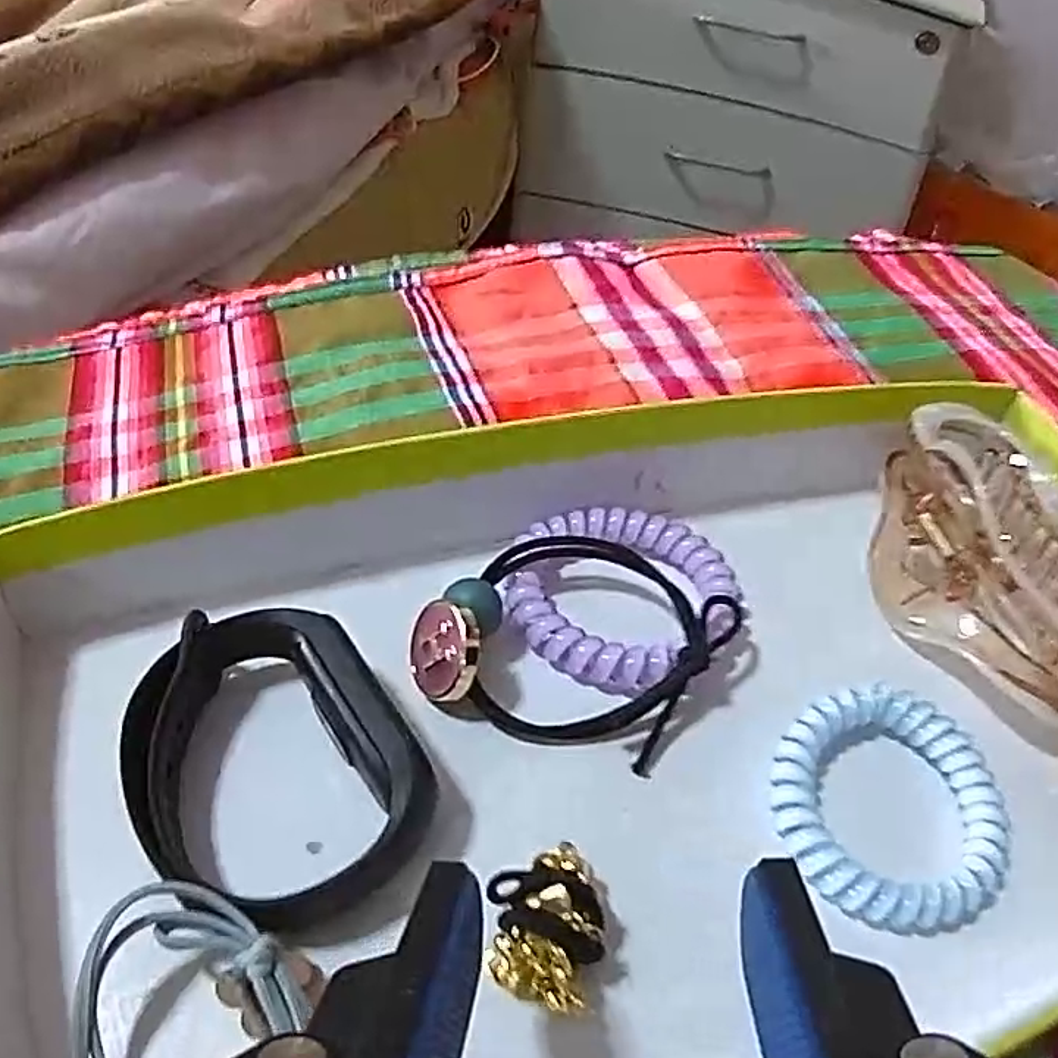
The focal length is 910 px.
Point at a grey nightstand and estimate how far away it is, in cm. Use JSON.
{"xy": [739, 85], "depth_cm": 70.3}
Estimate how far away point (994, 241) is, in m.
0.96
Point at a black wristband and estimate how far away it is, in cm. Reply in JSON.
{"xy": [276, 769], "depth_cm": 17.0}
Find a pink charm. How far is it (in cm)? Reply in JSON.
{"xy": [453, 651], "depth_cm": 17.8}
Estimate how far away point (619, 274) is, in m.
0.29
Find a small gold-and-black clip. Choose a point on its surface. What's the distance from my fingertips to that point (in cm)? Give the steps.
Where the fingertips would meet: pixel (605, 889), depth ≈ 13.1 cm
Small gold-and-black clip: pixel (551, 930), depth ≈ 14.7 cm
Forward = object depth - fingertip depth = 14.7 - 13.1 = 1.6 cm
Right of the fingertips ≈ -0.9 cm
Down from the fingertips ≈ 1.2 cm
Total distance = √(forward² + right² + down²) = √(1.6² + (-0.9)² + 1.2²) = 2.2 cm
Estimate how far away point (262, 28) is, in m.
0.47
